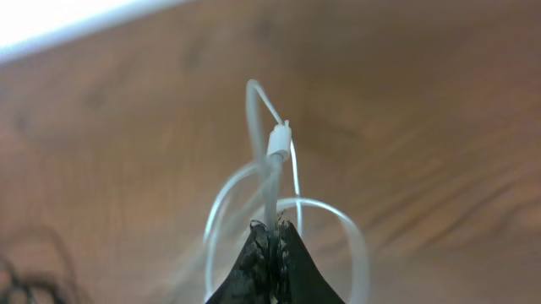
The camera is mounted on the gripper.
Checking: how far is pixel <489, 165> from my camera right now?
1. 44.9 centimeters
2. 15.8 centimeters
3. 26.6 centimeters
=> 3
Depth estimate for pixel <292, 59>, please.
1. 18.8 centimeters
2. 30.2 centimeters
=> 2
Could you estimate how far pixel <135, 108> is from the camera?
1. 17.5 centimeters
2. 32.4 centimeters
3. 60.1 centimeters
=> 2
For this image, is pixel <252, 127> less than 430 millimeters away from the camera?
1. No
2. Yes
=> 2
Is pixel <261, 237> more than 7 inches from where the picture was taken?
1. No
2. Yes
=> 1
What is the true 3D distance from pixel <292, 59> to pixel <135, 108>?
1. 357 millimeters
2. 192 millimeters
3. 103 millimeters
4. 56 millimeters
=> 2
